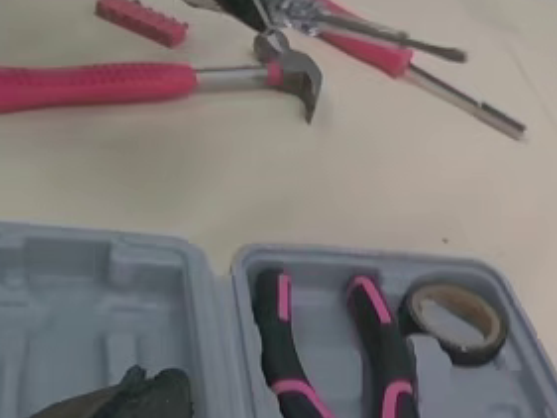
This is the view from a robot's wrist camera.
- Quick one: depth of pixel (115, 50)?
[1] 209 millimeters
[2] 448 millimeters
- [2]
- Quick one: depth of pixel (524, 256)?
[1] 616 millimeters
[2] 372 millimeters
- [2]
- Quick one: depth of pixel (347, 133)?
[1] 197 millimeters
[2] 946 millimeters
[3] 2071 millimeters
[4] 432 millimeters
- [4]
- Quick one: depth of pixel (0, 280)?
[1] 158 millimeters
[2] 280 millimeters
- [2]
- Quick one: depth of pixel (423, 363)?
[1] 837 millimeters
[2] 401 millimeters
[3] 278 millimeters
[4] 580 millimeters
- [3]
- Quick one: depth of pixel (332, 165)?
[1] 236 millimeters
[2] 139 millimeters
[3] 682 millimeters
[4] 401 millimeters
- [4]
